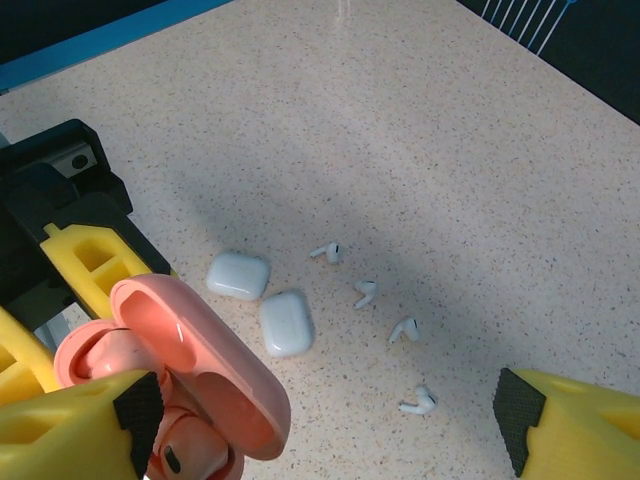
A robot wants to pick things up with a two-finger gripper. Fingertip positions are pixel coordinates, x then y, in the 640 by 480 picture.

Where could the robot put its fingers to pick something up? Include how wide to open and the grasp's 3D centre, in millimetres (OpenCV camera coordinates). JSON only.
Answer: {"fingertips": [[315, 260], [346, 246]], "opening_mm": 36, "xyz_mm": [10, 10, 418]}

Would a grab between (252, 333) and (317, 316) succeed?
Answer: Yes

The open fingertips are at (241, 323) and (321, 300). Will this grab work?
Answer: Yes

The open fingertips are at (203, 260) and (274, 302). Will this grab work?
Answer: No

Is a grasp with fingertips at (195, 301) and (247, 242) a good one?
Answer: Yes

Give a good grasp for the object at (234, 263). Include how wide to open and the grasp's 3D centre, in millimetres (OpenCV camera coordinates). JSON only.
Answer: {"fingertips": [[228, 308], [250, 250]], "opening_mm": 66, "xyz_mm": [-84, 35, 403]}

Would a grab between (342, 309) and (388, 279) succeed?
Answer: Yes

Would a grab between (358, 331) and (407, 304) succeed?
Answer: No

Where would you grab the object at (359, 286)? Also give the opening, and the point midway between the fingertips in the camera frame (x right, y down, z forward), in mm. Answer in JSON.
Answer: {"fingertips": [[343, 273], [387, 309]], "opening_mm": 58, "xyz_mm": [44, 48, 400]}

